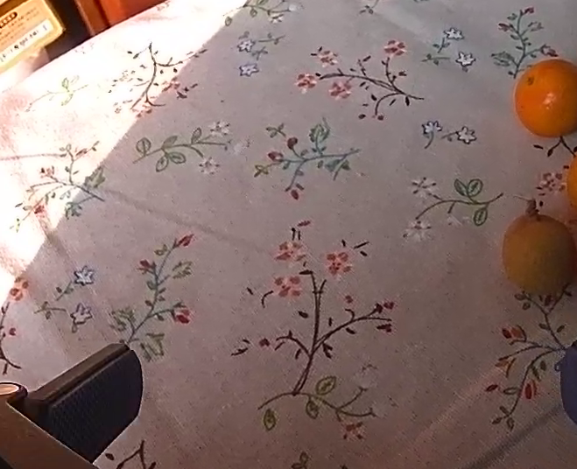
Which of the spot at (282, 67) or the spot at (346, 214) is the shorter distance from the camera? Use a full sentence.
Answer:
Comparing the spot at (282, 67) and the spot at (346, 214), the smaller distance from the camera belongs to the spot at (346, 214).
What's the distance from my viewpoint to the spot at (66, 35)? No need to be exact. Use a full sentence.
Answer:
Seen from the camera, the spot at (66, 35) lies at a depth of 20 inches.
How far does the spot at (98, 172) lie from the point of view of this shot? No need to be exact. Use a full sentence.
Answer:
By my estimate, the spot at (98, 172) is 11 inches from the camera.
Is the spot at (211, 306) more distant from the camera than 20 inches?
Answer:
No
